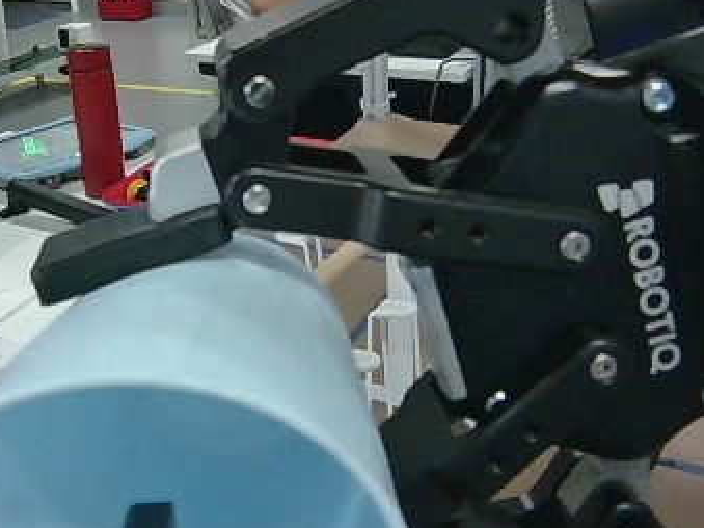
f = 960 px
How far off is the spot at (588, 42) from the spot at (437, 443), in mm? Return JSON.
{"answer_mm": 117}

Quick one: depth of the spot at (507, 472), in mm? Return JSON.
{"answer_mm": 192}

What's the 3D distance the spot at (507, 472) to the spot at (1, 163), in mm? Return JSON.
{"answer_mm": 1389}

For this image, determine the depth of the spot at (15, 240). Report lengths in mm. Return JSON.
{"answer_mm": 1253}

